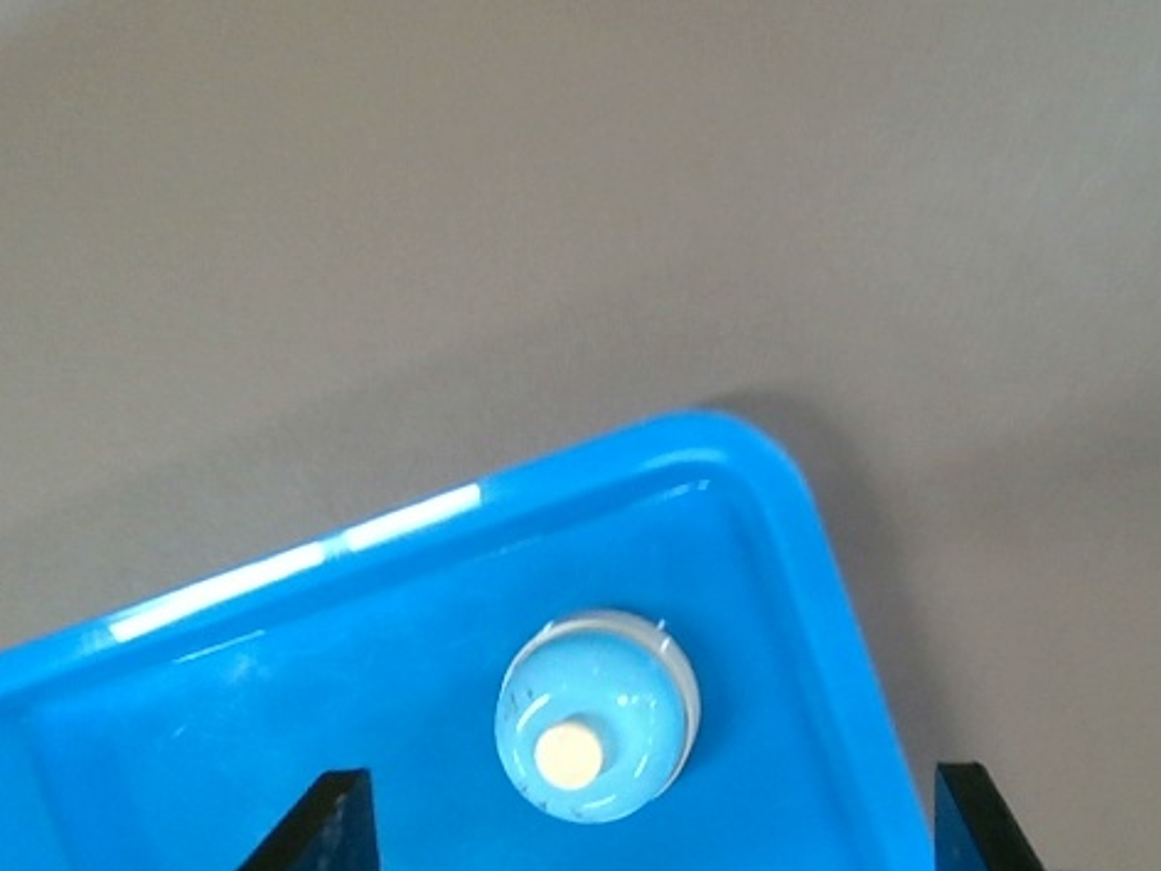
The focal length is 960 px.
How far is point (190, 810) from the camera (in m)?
0.34
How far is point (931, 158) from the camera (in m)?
0.29
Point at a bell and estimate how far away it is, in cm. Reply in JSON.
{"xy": [594, 719], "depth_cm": 28.2}
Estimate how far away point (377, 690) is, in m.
0.33
